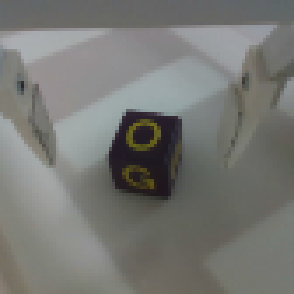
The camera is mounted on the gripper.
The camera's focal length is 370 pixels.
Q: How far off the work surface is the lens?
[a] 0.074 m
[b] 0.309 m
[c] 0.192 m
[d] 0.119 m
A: c
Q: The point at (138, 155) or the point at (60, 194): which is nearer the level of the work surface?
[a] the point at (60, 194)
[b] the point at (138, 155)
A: a
